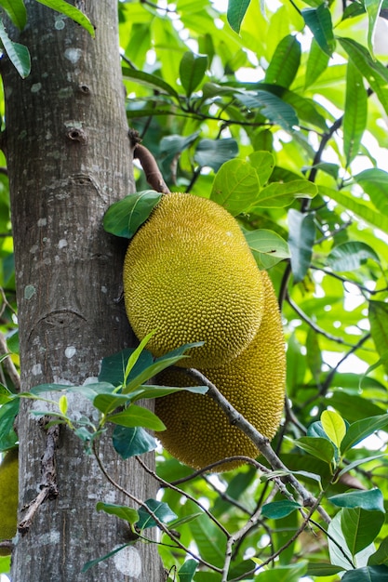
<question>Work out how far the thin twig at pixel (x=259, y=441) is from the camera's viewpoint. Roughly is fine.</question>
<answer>1.8 metres</answer>
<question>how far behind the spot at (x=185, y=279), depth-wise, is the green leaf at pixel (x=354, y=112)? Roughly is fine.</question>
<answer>0.7 metres</answer>
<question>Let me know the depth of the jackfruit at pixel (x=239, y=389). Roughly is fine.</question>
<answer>1.9 metres</answer>
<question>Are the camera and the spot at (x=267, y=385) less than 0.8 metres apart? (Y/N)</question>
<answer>N</answer>
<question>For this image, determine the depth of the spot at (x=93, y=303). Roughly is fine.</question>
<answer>1.8 metres</answer>
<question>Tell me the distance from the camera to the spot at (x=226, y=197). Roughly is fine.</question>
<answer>2.0 metres</answer>
